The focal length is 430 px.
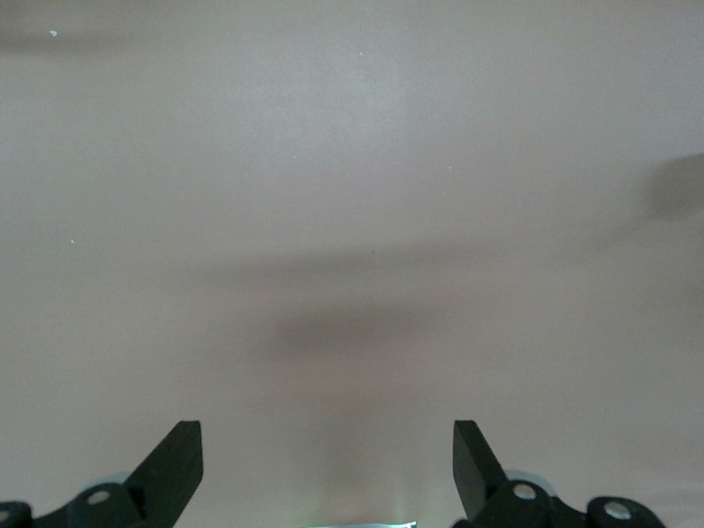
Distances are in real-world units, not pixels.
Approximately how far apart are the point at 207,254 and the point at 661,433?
730 millimetres

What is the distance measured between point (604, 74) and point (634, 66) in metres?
0.036

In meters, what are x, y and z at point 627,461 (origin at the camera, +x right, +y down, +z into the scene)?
(0.430, 0.305, 0.667)

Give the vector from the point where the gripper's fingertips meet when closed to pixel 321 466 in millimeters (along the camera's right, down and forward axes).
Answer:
(-42, 244, 491)

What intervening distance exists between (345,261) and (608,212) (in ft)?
1.160

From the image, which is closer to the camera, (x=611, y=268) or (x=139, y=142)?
(x=139, y=142)

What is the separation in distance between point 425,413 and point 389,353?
4.43 inches

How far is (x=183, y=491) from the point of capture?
13.6cm

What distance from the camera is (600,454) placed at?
0.662 meters

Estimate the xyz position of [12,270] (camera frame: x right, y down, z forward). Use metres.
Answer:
(-0.455, 0.002, 0.561)

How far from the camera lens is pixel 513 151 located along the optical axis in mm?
536

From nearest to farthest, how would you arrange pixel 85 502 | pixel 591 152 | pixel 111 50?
pixel 85 502 → pixel 111 50 → pixel 591 152

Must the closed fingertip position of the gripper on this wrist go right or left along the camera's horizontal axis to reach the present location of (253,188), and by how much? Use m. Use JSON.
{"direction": "left", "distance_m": 0.119}

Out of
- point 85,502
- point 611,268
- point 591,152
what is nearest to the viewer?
point 85,502

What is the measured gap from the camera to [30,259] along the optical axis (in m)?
0.558

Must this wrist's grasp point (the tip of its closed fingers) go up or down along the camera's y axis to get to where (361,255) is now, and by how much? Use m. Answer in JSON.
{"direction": "up", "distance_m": 0.079}

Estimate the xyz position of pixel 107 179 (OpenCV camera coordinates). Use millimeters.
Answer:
(-313, -112, 533)

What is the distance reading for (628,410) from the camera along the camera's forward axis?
0.642 metres

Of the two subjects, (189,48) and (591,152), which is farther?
(591,152)

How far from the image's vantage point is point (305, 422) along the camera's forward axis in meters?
0.633

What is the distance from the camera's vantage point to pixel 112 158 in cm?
52.7

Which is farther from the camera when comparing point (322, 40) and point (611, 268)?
point (611, 268)

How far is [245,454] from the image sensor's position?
0.646 meters

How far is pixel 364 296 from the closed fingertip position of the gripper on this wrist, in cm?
42.0

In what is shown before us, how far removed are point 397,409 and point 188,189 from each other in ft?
1.389

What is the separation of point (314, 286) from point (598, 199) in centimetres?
39.3

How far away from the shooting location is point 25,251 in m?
0.555
